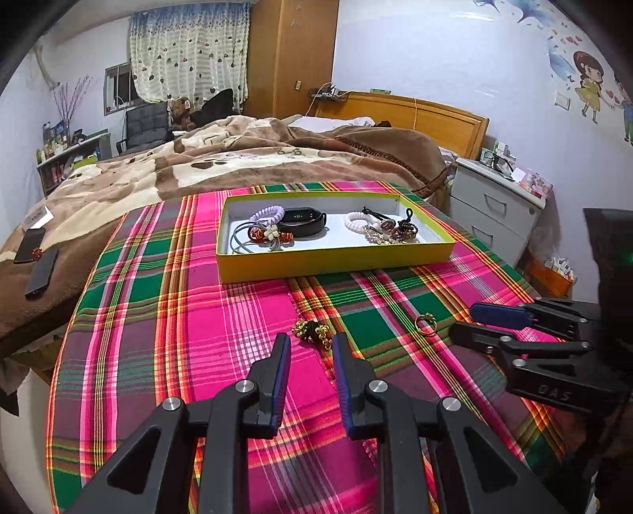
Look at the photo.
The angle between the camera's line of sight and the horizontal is 35°.
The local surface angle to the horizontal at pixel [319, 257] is 89°.
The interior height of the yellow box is 3.0 centimetres.
